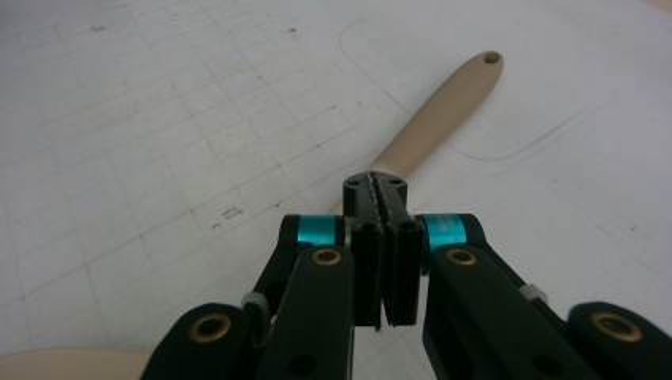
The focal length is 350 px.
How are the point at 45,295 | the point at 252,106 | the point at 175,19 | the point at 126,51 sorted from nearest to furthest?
the point at 45,295
the point at 252,106
the point at 126,51
the point at 175,19

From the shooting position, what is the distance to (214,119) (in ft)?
0.635

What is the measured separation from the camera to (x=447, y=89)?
0.186 meters

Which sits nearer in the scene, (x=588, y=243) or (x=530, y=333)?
(x=530, y=333)

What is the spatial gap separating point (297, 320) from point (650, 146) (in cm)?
22.4

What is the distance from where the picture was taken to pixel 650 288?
0.467 ft

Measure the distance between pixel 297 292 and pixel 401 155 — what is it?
123mm

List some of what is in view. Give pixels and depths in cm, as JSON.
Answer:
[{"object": "slotted spoon", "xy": [442, 111], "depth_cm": 17.7}]

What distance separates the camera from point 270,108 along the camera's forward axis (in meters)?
0.199

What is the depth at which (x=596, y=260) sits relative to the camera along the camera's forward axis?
149mm

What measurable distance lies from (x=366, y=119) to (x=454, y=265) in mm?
140

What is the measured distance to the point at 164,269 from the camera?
14.6cm

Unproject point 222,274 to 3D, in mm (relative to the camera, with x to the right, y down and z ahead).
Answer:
(-48, 36, 145)

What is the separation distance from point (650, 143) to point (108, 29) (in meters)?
0.347

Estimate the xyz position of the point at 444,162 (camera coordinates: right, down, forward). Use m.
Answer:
(0.056, -0.014, 0.178)

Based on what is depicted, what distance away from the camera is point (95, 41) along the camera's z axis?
232 millimetres

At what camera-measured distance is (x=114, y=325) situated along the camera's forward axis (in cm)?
13.4

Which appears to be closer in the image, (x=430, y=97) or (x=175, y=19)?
(x=430, y=97)
